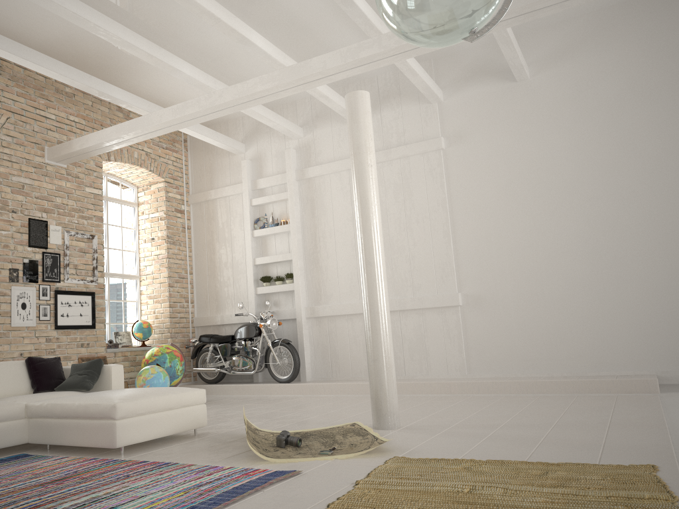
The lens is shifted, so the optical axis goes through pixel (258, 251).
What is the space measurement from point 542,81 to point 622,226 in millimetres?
2172

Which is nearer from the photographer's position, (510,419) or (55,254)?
(510,419)

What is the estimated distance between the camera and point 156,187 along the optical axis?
10435 mm

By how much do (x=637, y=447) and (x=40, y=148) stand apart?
24.6 feet

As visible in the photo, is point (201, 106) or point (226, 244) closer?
point (201, 106)

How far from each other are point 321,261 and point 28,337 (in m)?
4.42

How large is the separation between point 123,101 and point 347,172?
140 inches

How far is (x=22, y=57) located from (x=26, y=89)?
161 cm

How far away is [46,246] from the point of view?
26.3 ft

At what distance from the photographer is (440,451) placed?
4071 mm

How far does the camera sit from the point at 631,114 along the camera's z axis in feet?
23.9

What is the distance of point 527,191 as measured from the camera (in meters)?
7.83

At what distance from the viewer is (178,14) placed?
7147 mm

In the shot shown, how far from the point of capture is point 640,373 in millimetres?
6913

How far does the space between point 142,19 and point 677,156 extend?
6.59 metres

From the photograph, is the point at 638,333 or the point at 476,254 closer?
the point at 638,333

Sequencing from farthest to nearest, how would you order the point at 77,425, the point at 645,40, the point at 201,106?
the point at 645,40, the point at 201,106, the point at 77,425

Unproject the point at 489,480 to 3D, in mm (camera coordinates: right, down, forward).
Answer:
(1241, 1233, 3175)

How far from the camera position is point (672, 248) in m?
6.92

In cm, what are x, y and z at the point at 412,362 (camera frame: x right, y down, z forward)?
(220, 158, 840)

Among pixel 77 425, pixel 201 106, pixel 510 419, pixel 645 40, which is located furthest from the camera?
pixel 645 40

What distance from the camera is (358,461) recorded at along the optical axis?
3885 mm

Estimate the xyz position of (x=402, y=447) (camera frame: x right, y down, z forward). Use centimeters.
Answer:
(105, 142, 430)
